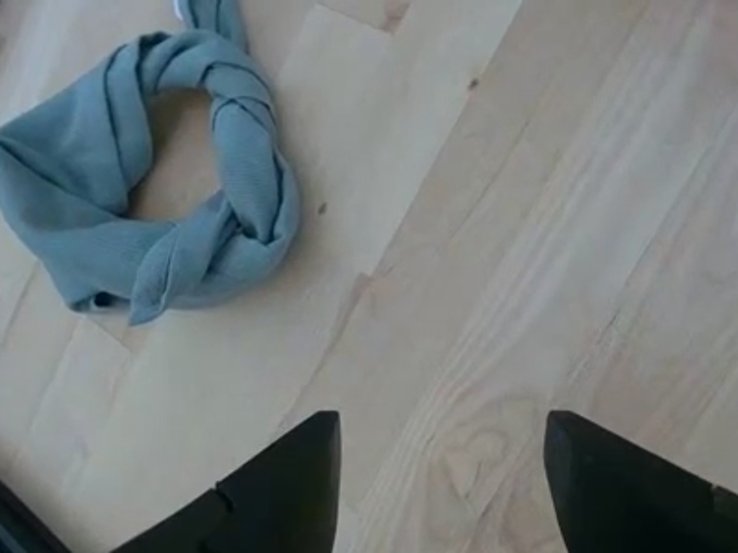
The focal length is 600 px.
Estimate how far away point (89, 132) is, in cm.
29.0
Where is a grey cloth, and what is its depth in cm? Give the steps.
Location: (69, 154)
Edges: (45, 265), (271, 104)
Size in pixels = √((271 − 45)² + (265 − 104)²) = 277 px
Actual size ≈ 12.7 cm
Depth = focal length × actual size / size in pixels = 600 × 12.7 / 277 = 27.5 cm
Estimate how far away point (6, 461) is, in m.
0.341
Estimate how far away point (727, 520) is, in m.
0.065
